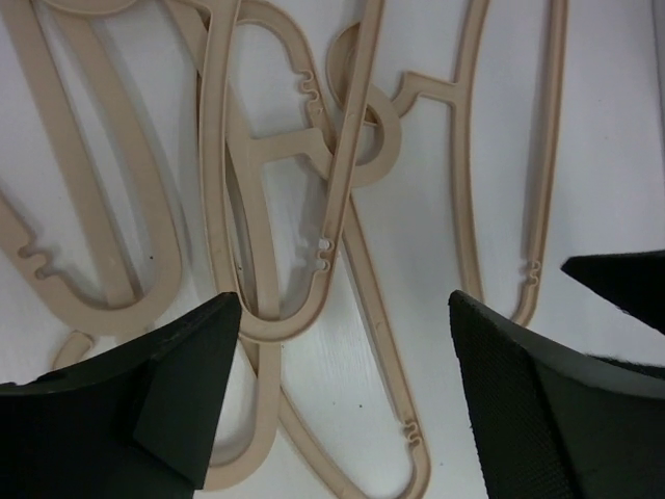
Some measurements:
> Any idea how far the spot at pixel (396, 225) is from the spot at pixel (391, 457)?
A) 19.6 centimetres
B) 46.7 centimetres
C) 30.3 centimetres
A) 19.6 centimetres
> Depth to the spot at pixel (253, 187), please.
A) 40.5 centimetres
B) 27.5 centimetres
B) 27.5 centimetres
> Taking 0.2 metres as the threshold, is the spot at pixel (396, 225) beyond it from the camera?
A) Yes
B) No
A) Yes
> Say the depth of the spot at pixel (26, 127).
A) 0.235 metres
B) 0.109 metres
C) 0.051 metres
A) 0.235 metres
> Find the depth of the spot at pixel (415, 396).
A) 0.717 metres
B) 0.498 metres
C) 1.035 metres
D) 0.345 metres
D) 0.345 metres
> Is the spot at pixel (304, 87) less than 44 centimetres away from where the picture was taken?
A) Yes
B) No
A) Yes
